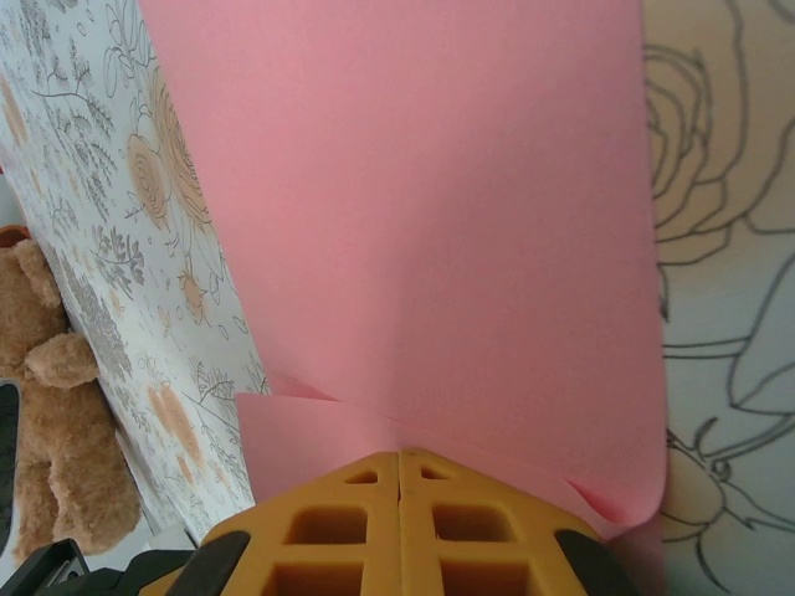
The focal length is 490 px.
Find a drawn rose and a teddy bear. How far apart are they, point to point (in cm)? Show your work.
Drawn rose: pixel (142, 160), depth ≈ 14.9 cm
Teddy bear: pixel (76, 491), depth ≈ 42.3 cm
Gap in the image plane ≈ 29.3 cm
Depth gap = 42.3 - 14.9 = 27.4 cm
Straight-line distance = √(gap in the image plane² + depth gap²) = √(29.3² + 27.4²) = 40.1 cm
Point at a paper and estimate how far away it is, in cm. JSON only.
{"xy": [429, 201], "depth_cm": 6.5}
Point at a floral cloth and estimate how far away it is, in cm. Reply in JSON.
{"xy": [95, 158], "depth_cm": 19.1}
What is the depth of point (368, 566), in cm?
5.7
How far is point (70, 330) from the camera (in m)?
0.489
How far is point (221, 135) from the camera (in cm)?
10.1
